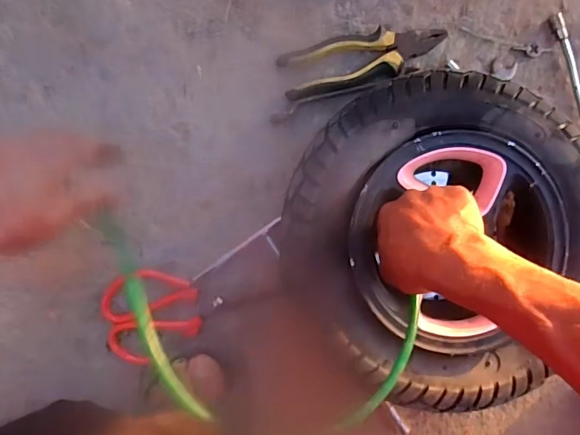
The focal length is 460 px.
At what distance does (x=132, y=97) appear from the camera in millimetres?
519

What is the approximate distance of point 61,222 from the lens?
1.168 feet

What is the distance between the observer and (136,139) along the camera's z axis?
521 millimetres

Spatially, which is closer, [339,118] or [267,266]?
[339,118]

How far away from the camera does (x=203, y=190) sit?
53.0 centimetres

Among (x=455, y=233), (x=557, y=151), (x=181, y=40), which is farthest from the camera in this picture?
(x=181, y=40)

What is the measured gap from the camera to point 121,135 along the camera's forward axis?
0.52 m

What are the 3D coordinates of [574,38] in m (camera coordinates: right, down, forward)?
(0.348, -0.219, 0.524)

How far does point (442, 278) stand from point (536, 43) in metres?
0.38

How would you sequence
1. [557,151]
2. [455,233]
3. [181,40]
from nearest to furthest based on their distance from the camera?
[455,233], [557,151], [181,40]

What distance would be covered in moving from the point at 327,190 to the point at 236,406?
264mm

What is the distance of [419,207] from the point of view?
37.7 centimetres

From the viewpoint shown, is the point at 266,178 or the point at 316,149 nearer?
the point at 316,149

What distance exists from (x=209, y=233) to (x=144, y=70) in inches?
7.60

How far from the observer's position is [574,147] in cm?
43.4

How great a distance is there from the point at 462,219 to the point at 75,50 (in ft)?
1.45

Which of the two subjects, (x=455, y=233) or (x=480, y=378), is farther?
(x=480, y=378)

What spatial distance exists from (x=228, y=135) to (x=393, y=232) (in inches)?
9.49

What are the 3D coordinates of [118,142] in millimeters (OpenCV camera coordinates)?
(-185, -84, 519)

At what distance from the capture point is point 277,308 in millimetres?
529

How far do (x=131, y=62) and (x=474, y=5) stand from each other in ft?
1.31

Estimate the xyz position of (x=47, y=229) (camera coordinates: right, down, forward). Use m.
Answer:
(-0.175, 0.008, 0.353)

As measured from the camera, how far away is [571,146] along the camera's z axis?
43.3 centimetres
